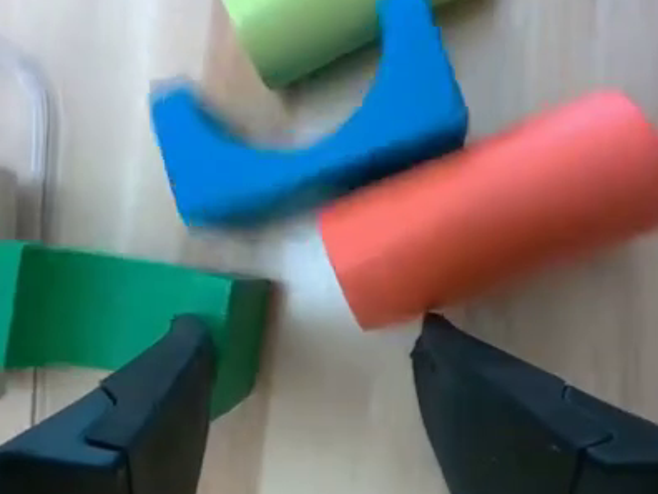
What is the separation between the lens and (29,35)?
11.2cm

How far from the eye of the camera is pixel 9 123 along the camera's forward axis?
11.2cm

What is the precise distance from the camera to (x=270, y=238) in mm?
109

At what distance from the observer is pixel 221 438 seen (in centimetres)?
11.1

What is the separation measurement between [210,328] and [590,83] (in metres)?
0.081

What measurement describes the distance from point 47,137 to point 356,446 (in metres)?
0.093

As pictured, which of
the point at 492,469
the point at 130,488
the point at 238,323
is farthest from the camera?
the point at 238,323

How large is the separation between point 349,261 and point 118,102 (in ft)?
0.206

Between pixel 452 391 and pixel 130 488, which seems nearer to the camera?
pixel 130 488

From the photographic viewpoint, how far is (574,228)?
8.7cm

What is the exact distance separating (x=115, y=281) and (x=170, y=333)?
0.017 meters

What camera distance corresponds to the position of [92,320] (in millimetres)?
99

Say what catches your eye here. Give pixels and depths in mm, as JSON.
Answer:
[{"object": "orange-red cylinder", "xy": [500, 208], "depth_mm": 85}, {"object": "lime cylinder", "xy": [348, 2], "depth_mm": 94}, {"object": "green block", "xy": [115, 313], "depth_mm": 99}, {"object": "blue arch block", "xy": [348, 157], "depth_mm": 90}]

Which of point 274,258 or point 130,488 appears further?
point 274,258

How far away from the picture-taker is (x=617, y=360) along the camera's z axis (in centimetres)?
10.3

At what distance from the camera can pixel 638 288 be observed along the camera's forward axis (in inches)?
4.04

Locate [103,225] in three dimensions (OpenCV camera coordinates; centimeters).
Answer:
(-4.9, -0.5, 11.2)

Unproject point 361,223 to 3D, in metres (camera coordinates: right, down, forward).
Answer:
(0.005, -0.004, 0.088)
